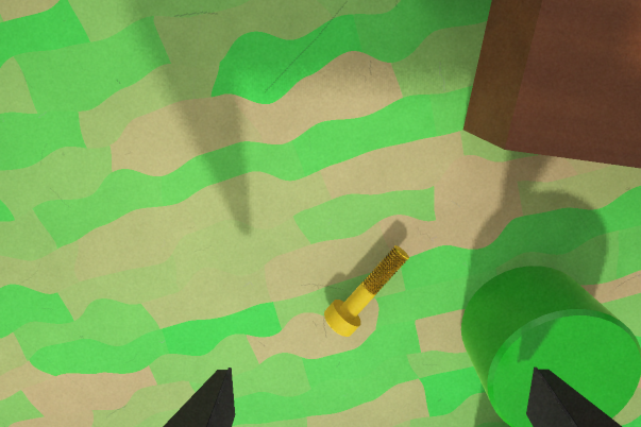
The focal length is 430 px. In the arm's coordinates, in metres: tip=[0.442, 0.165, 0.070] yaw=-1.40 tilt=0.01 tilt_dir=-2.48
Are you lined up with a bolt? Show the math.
Bolt: pixel (348, 310)
Going straight down, the gripper lands at: (370, 310)
Gap right in the picture ≈ -0.007 m
Gap up in the picture ≈ 0.005 m
Picture right, in the arm's axes = (cos(yaw), sin(yaw)) = (cos(-1.40), sin(-1.40)) = (0.170, -0.985)
Picture up, in the arm's axes = (-sin(yaw), cos(yaw)) = (0.985, 0.170)
Move = gap right × picture right + gap up × picture up = -0.007 × (0.170, -0.985) + 0.005 × (0.985, 0.170) = (0.004, 0.008) m
Goal = tip + move = (0.442, 0.165) + (0.004, 0.008) = (0.446, 0.173) m
Distance to move = √(0.004² + 0.008²) = 0.009 m
Lined up (within 0.02 m)? 0.009 < 0.02, so yes
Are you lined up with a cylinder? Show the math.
Cylinder: pixel (550, 337)
Going straight down, the gripper lands at: (370, 310)
Gap right in the picture ≈ 0.046 m
Gap up in the picture ≈ 0.009 m (as if seen from straight overhead; perspective puts the point's pixel below the landing spot)
Picture right, in the arm's axes = (cos(yaw), sin(yaw)) = (cos(-1.40), sin(-1.40)) = (0.170, -0.985)
Picture up, in the arm's axes = (-sin(yaw), cos(yaw)) = (0.985, 0.170)
Move = gap right × picture right + gap up × picture up = 0.046 × (0.170, -0.985) + 0.009 × (0.985, 0.170) = (0.017, -0.044) m
Goal = tip + move = (0.442, 0.165) + (0.017, -0.044) = (0.459, 0.121) m
Distance to move = √(0.017² + (-0.044)²) = 0.047 m
Lined up (within 0.02 m)? 0.047 ≥ 0.02, so no
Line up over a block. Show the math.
Block: pixel (582, 70)
Going straight down, the gripper lands at: (370, 310)
Gap right in the picture ≈ 0.040 m
Gap up in the picture ≈ 0.077 m
Picture right, in the arm's axes = (cos(yaw), sin(yaw)) = (cos(-1.40), sin(-1.40)) = (0.170, -0.985)
Picture up, in the arm's axes = (-sin(yaw), cos(yaw)) = (0.985, 0.170)
Move = gap right × picture right + gap up × picture up = 0.040 × (0.170, -0.985) + 0.077 × (0.985, 0.170) = (0.083, -0.026) m
Goal = tip + move = (0.442, 0.165) + (0.083, -0.026) = (0.525, 0.139) m
Distance to move = √(0.083² + (-0.026)²) = 0.087 m
Lined up already (within 0.02 m)? 0.087 ≥ 0.02, so no
